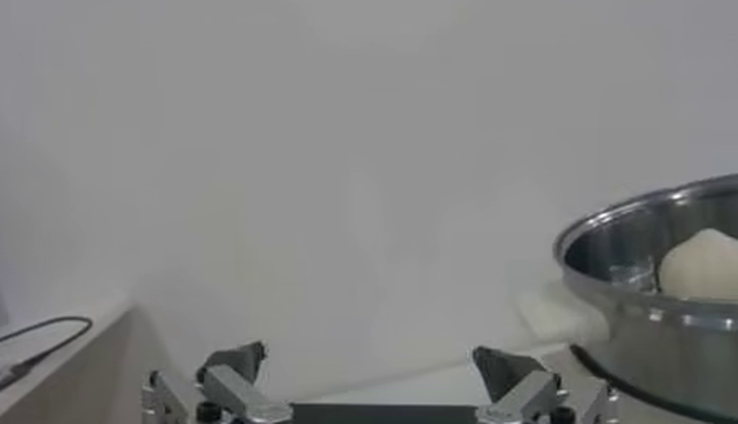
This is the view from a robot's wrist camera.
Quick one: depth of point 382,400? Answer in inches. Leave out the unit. 26.8
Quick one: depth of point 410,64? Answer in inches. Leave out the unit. 26.2
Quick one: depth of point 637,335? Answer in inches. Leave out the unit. 12.8
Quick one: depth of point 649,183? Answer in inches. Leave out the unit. 26.7
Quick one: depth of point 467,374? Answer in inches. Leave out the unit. 27.2
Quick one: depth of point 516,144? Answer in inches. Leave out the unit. 26.7
